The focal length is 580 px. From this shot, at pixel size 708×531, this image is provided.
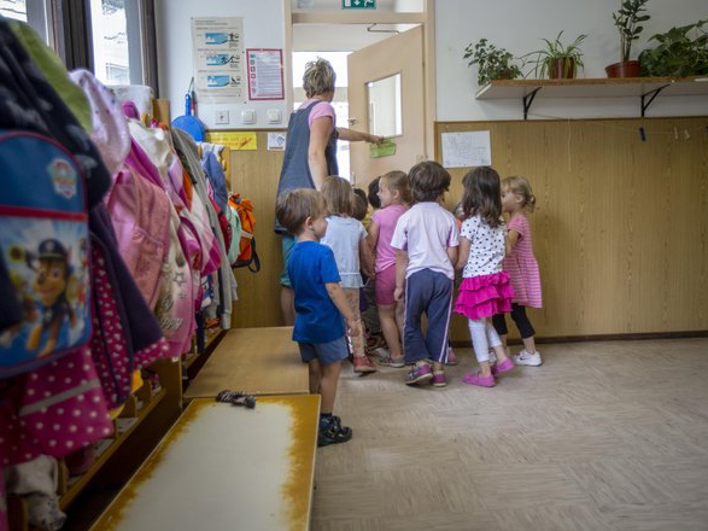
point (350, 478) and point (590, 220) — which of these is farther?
point (590, 220)

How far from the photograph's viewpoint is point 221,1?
3.61 m

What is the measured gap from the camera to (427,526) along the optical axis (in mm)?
1642

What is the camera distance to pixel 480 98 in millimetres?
3752

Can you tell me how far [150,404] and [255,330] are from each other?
1.20m

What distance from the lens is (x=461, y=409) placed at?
2.60 m

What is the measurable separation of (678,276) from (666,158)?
0.80 m

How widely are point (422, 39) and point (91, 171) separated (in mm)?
3359

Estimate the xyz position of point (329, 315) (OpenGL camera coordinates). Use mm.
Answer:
(-89, -186, -2162)

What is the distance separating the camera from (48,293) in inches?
25.3

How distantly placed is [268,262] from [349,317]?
1.74m

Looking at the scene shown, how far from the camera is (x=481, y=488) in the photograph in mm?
1859

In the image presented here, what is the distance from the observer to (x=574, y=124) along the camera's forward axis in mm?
3778

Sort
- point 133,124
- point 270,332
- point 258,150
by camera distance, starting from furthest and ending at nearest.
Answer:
point 258,150
point 270,332
point 133,124

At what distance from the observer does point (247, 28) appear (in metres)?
3.63

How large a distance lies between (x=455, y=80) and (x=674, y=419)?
239cm

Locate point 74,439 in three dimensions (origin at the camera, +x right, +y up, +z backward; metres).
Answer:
(-0.34, -0.21, -0.72)

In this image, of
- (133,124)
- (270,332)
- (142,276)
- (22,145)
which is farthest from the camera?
(270,332)

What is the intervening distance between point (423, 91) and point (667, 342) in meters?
2.30

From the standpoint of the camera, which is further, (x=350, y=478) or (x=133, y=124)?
(x=350, y=478)

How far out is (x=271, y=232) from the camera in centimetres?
376

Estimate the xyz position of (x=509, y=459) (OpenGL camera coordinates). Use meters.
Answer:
(0.56, -0.69, -2.06)

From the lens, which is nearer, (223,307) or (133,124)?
(133,124)
